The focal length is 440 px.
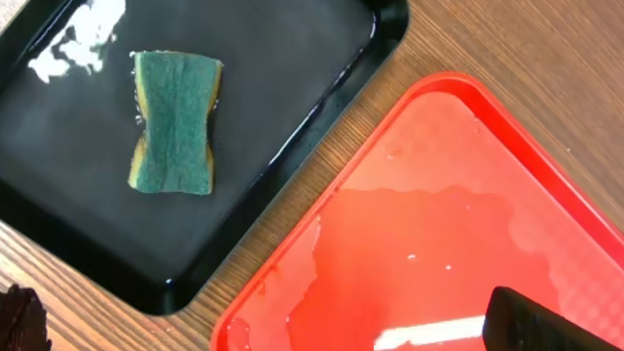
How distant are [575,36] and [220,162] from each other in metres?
0.31

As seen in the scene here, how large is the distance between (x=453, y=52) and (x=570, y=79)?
11.2cm

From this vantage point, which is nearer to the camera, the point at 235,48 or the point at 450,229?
the point at 235,48

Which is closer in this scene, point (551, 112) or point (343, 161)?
point (343, 161)

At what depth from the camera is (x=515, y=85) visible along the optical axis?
1.225 feet

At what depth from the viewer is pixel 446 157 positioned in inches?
14.29

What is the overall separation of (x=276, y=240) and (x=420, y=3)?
0.21 meters

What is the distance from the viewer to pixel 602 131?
15.98 inches

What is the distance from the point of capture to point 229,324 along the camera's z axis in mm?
338

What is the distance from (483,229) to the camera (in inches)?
15.15

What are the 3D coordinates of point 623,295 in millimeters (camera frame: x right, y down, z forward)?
(285, 110, 440)

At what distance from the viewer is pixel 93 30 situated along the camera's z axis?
272mm

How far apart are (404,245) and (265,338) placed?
132 millimetres

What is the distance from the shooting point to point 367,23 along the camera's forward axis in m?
0.32

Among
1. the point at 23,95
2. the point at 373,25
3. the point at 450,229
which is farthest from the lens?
the point at 450,229

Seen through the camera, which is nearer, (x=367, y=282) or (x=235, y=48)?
(x=235, y=48)

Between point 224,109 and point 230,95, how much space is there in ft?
0.03

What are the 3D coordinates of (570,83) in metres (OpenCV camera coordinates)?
(0.215, -0.077, 0.388)

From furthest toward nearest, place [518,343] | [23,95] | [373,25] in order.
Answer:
[373,25] > [23,95] > [518,343]

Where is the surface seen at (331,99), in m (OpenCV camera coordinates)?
(0.013, -0.055, 0.322)

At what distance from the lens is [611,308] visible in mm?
439

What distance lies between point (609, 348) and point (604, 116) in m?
0.40

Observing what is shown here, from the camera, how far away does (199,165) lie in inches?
11.07
